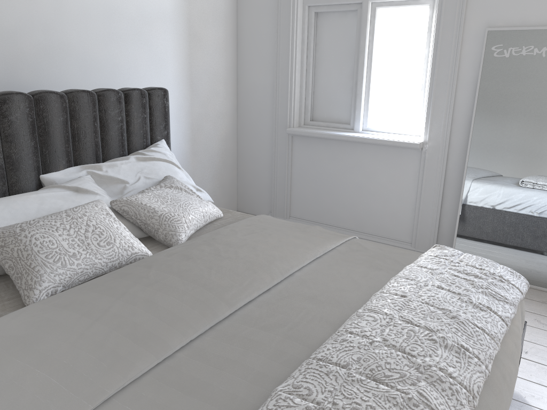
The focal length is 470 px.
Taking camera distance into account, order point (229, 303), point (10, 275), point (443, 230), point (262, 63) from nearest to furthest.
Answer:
point (229, 303)
point (10, 275)
point (443, 230)
point (262, 63)

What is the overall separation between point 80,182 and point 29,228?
580 millimetres

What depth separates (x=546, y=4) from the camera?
271 cm

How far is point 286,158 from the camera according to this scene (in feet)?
12.9

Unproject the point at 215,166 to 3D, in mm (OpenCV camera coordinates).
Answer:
(-495, -316, 4044)

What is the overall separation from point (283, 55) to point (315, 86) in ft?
1.16

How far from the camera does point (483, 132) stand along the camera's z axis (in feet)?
9.82

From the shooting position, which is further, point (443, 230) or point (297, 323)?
point (443, 230)

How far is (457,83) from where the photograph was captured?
10.1ft

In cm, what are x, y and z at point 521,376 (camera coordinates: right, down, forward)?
(110, 77, 210)

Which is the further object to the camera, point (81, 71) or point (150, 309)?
point (81, 71)

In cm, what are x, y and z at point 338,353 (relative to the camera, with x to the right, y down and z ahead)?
(16, 38, 120)

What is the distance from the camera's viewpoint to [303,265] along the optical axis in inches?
72.8

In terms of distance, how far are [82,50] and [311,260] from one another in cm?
198

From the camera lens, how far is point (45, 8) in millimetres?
2626

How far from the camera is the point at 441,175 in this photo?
324 cm

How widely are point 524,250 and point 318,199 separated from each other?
1546 millimetres

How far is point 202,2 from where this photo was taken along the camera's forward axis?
3.59 m

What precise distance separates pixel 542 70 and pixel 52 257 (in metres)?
2.77

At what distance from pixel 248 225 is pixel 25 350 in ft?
3.66

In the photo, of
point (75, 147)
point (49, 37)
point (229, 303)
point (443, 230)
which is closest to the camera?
point (229, 303)

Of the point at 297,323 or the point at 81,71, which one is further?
the point at 81,71

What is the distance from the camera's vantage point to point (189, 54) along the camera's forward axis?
3.57 m
